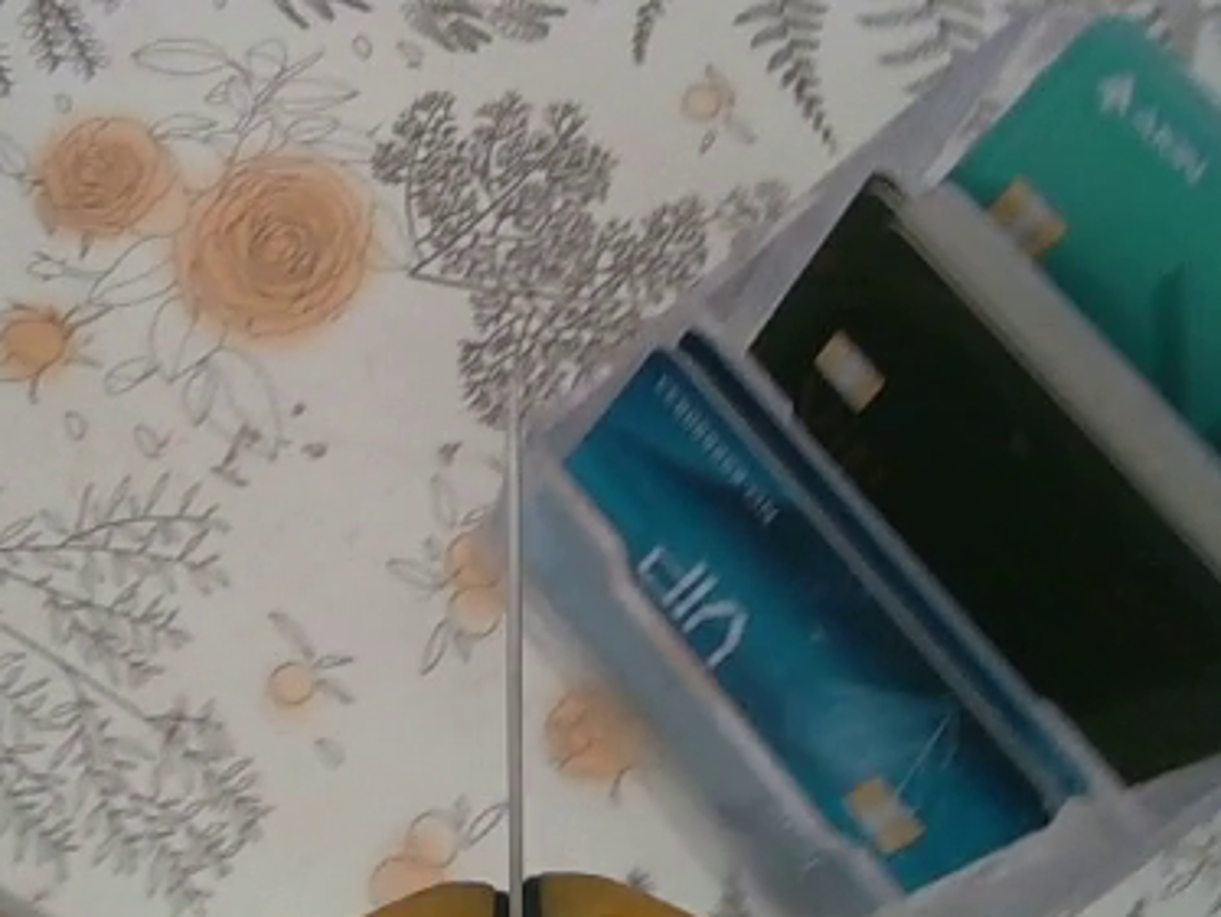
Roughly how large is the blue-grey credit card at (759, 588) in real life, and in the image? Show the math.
Physical size ≈ 8.6 cm
Opposite edges: (612, 403), (976, 860)
Size in the image = √((976 - 612)² + (860 - 403)²) = 584 px
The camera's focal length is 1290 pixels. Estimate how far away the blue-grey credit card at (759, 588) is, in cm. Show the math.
Distance = focal length × physical size / size in the image = 1290 × 8.6 / 584 = 19.0 cm
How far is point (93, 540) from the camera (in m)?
0.254
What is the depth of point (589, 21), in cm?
26.6
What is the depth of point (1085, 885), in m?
0.178
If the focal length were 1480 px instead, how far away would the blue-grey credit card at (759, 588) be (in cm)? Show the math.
Distance = focal length × physical size / size in the image = 1480 × 8.6 / 584 = 21.8 cm
